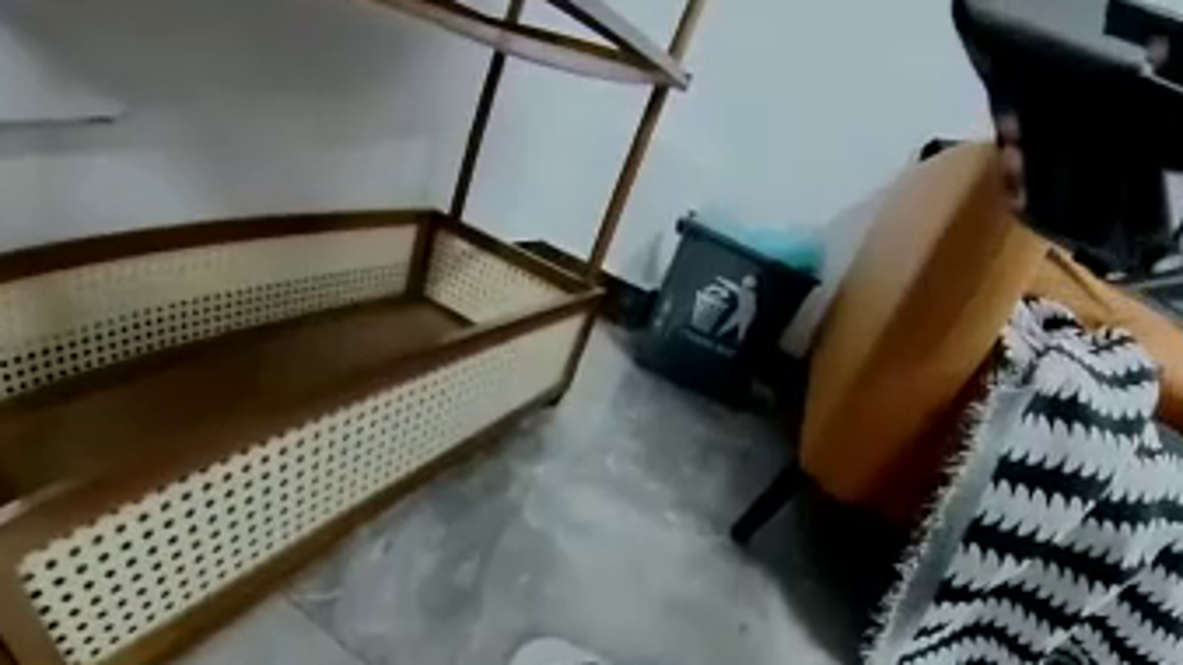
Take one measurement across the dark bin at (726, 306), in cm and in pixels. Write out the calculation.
Real size ≈ 24.1 cm
Opposite edges: (659, 289), (777, 342)
Size in the image = sqrt((777 - 659)^2 + (342 - 289)^2) = 129 px
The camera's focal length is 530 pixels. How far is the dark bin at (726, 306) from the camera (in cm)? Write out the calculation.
Depth = focal length * real size / size in the image = 530 * 24.1 / 129 = 99.0 cm
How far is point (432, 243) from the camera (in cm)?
75.0
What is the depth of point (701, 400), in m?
1.002
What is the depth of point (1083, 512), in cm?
37.2
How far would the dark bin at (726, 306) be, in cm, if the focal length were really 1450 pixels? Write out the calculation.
Depth = focal length * real size / size in the image = 1450 * 24.1 / 129 = 270.9 cm
